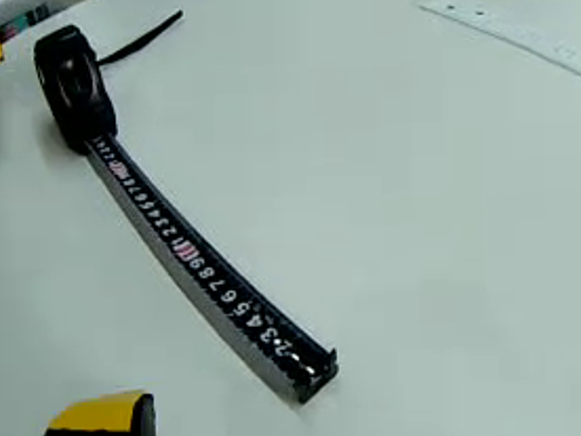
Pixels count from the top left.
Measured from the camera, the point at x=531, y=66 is 37.3 centimetres away.
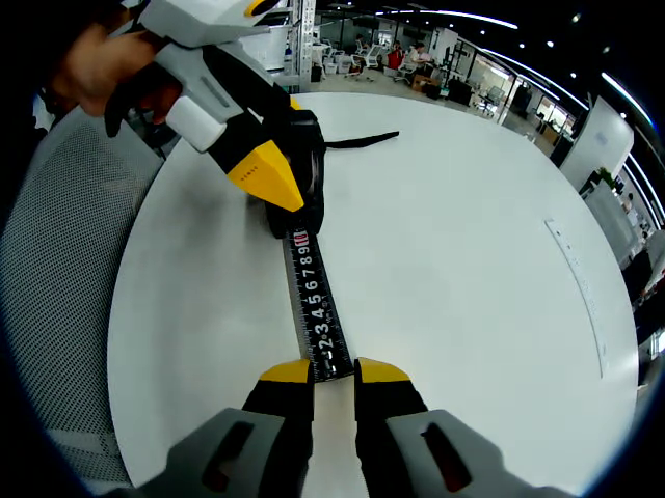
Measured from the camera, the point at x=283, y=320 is 13.9 centimetres away.
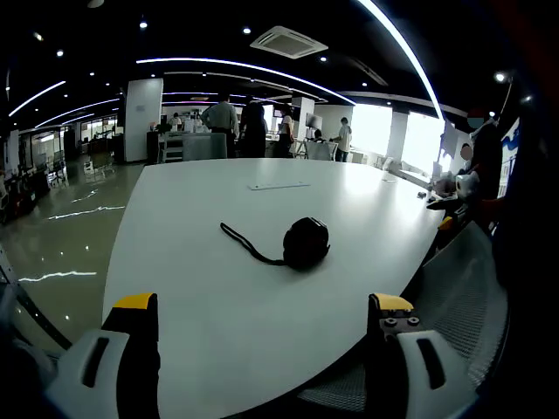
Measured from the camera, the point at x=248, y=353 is 17.6 centimetres away.
